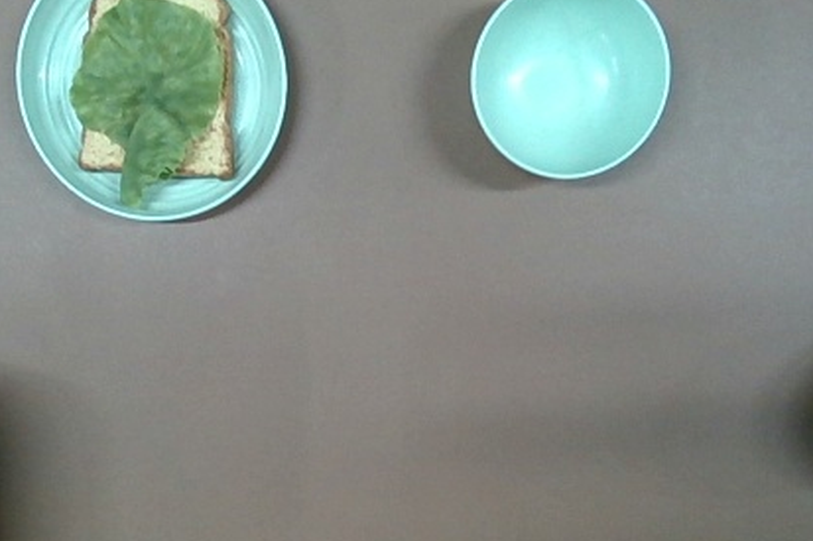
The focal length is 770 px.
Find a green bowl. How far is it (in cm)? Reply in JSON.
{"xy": [571, 58], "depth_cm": 55.1}
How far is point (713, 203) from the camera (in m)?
0.583
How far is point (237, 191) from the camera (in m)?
0.590
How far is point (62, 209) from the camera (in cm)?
59.7
